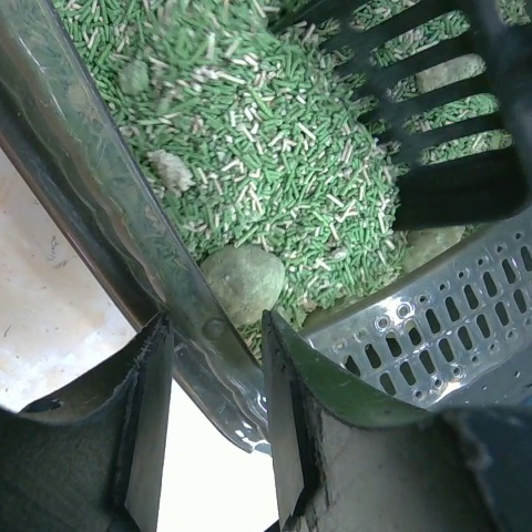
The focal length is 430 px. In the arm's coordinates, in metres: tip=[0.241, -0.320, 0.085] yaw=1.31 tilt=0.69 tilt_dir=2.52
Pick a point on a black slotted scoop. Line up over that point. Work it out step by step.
Black slotted scoop: at (490, 185)
Going straight down, the gripper lands at: (219, 322)
Offset right in the image ≈ 0.102 m
Offset up in the image ≈ 0.045 m
Image right, in the arm's axes = (cos(yaw), sin(yaw)) = (cos(1.31), sin(1.31)) = (0.258, 0.966)
Image up, in the arm's axes = (-sin(yaw), cos(yaw)) = (-0.966, 0.258)
Move = offset right · image right + offset up · image up = 0.102 · (0.258, 0.966) + 0.045 · (-0.966, 0.258) = (-0.017, 0.110) m
Target = tip + move = (0.241, -0.320) + (-0.017, 0.110) = (0.224, -0.210) m
Distance to move = √((-0.017)² + 0.110²) = 0.111 m
Lined up before the move (within 0.02 m)? 0.111 ≥ 0.02, so no
